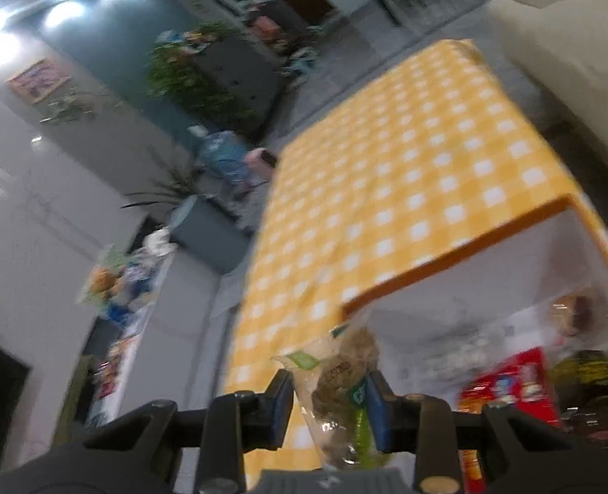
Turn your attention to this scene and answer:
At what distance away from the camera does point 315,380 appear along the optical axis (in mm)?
124

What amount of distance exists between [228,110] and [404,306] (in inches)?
119.13

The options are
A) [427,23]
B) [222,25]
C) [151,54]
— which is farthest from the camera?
[222,25]

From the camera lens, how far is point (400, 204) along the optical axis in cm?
53.4

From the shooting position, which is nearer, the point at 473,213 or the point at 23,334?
the point at 473,213

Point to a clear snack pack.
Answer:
(340,383)

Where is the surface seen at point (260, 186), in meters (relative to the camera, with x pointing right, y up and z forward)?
(-0.282, 0.397, 2.424)

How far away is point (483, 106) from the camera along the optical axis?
53.0 centimetres

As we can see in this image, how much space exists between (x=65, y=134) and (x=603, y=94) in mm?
2503

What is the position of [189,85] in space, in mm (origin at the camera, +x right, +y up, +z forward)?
(-935, 1325, 2766)

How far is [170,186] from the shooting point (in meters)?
2.251

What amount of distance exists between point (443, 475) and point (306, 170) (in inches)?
33.28

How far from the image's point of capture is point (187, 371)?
1597 mm

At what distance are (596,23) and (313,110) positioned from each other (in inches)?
94.58

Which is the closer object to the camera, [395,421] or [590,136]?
[395,421]

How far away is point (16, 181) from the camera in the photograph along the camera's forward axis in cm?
157.4

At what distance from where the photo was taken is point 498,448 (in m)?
0.062

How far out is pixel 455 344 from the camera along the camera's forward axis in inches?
12.15
